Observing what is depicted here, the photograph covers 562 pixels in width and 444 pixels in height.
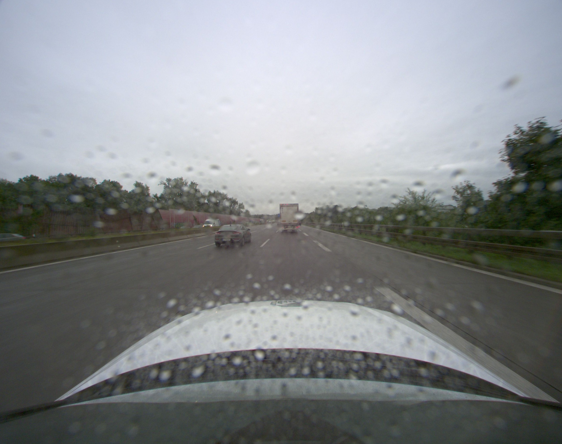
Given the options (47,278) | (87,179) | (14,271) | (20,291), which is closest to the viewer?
(20,291)

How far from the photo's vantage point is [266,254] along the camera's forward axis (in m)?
9.97

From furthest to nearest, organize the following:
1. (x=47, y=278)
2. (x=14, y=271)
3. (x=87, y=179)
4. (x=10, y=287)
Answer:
(x=87, y=179) > (x=14, y=271) > (x=47, y=278) > (x=10, y=287)

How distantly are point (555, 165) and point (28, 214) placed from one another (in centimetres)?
4525

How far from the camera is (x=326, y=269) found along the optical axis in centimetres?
672

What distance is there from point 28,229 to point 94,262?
1123 inches

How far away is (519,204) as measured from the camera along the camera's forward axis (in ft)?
32.1

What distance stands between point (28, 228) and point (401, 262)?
3950 centimetres

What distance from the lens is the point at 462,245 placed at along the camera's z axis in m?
7.70

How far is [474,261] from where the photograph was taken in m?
6.81

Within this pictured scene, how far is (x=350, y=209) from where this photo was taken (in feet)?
123

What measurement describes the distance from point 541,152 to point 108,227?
50509 mm

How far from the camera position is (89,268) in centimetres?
752

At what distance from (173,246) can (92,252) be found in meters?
4.35

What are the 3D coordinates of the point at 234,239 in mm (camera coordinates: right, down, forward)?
(-2813, 1020, 11730)

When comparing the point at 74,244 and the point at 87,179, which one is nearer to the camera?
the point at 74,244

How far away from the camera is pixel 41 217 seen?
88.2ft

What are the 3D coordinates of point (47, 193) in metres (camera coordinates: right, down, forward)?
(-63.28, -7.18, 56.07)

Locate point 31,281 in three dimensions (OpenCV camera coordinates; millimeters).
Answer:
(-7095, 1673, 5900)

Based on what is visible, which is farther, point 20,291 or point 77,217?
point 77,217

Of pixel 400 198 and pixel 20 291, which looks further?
pixel 400 198

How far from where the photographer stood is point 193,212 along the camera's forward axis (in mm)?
70164

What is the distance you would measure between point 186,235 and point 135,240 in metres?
7.09
